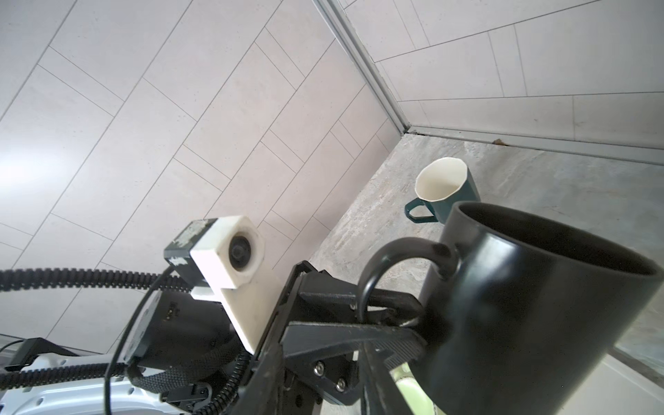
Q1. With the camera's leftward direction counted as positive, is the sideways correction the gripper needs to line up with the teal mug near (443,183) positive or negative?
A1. negative

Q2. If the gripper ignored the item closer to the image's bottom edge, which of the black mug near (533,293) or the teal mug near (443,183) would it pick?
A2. the teal mug

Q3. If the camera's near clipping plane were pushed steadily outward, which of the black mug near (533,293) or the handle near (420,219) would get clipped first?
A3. the black mug

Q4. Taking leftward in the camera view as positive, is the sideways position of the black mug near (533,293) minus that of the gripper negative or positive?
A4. negative

